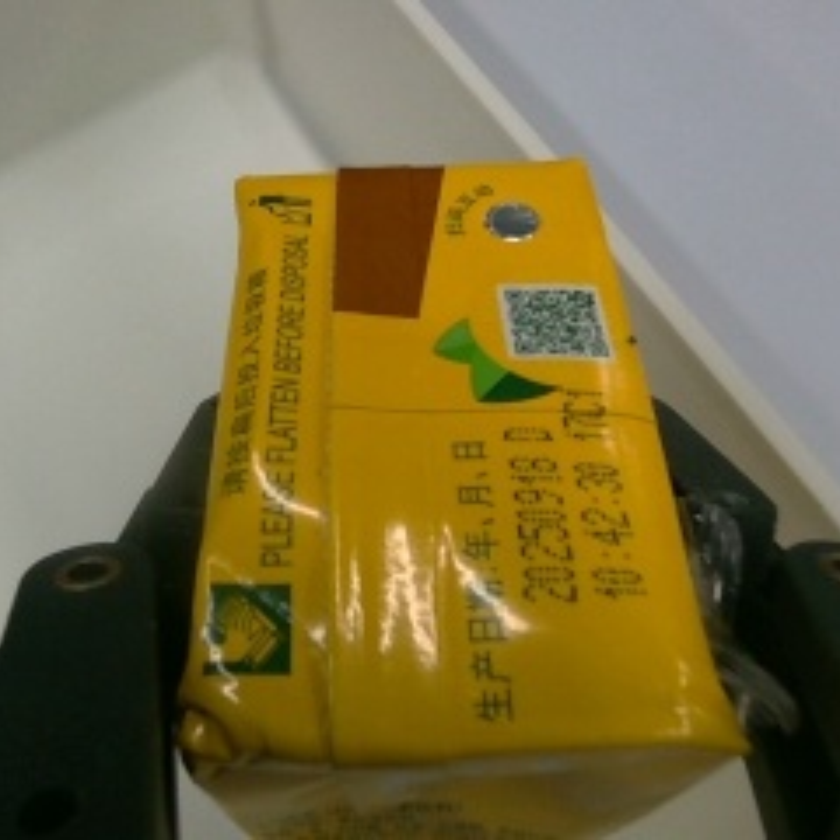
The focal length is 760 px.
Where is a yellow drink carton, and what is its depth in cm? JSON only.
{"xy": [453, 684], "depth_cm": 6.4}
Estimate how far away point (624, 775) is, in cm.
6.7
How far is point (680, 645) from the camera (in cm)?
6.5
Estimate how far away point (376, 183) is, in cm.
9.2
